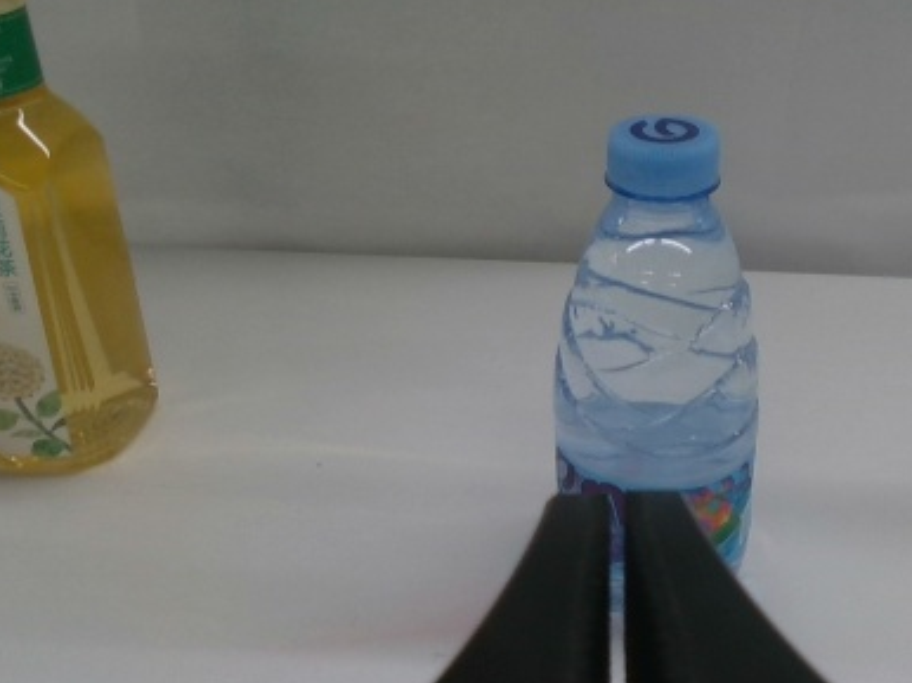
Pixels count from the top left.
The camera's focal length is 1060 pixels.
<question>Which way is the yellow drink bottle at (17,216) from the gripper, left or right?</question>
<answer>Left.</answer>
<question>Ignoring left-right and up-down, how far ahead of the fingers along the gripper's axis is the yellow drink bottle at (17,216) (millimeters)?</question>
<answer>About 250 millimeters.</answer>
